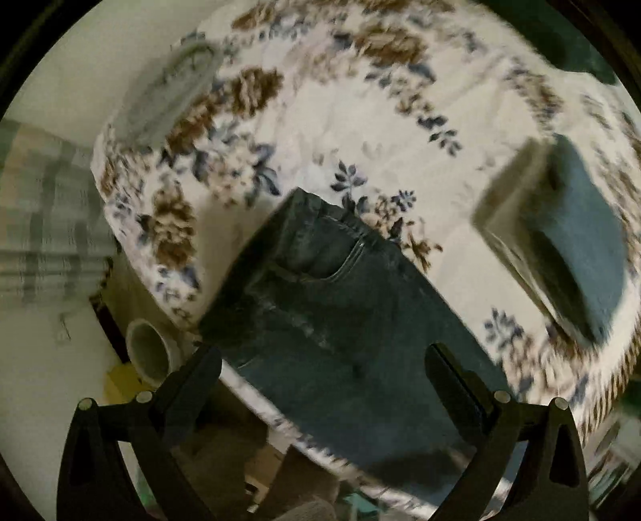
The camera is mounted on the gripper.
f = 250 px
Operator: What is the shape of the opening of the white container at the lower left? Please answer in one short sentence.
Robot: The opening of the white container is round.
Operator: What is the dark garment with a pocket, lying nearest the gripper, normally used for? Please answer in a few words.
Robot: Clothing the legs
Operator: So which is further, the spot at (206, 240) or the spot at (505, 326)?
Robot: spot at (206, 240)
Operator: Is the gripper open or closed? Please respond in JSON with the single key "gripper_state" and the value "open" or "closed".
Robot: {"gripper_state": "open"}
Operator: how far apart the spot at (479, 99) and the flowered bed at (361, 132)
Answer in centimeters. Roughly is fine.
Robot: 25
Operator: Compute the depth of the flowered bed at (361, 132) in camera coordinates. Answer in centimeters. Roughly is fine.
Robot: 32
